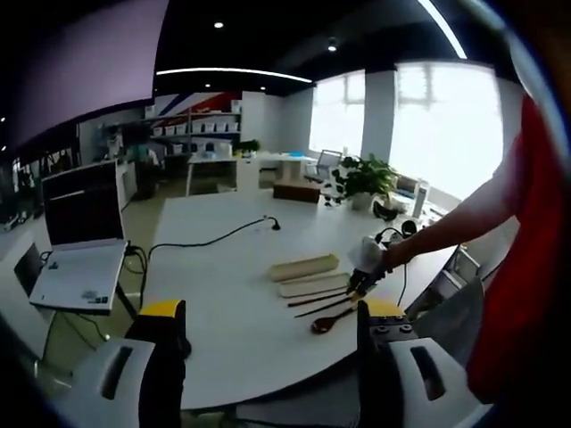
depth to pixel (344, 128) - 3.54 m
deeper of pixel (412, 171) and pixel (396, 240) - pixel (412, 171)
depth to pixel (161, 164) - 4.44 m
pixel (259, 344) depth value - 0.34 m
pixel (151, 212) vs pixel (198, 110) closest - pixel (151, 212)
